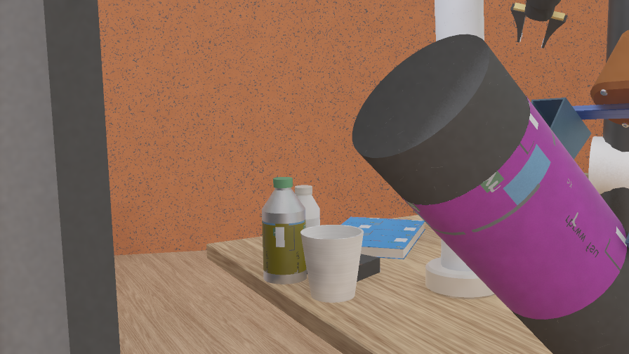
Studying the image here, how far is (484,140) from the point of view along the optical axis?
0.34m

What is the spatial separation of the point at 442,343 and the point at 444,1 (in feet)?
1.43

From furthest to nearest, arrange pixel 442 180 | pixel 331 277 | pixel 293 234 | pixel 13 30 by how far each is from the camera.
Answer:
pixel 293 234
pixel 331 277
pixel 13 30
pixel 442 180

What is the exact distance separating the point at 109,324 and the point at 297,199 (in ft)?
2.53

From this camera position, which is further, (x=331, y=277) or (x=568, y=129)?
(x=331, y=277)

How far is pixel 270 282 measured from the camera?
1057 mm

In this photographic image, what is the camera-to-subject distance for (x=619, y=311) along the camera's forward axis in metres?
0.41

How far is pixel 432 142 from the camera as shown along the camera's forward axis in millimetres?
332

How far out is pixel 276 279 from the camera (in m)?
1.05

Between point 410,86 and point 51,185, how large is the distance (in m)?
0.19

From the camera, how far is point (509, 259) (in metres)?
0.38

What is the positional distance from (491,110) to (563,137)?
0.631ft

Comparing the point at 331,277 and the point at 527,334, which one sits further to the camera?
the point at 331,277

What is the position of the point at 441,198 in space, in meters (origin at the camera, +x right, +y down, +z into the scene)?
(0.066, 0.011, 0.356)

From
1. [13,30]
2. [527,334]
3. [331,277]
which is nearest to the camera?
[13,30]

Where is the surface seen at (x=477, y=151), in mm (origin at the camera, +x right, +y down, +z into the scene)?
(80, -13, 338)

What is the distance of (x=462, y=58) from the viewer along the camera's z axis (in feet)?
1.18

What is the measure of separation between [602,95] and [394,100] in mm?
194

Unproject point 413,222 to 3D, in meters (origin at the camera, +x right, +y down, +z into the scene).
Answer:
(0.198, 0.091, 1.373)

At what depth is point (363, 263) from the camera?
41.91 inches

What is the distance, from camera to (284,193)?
1046 mm

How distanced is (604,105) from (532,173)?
0.17 m
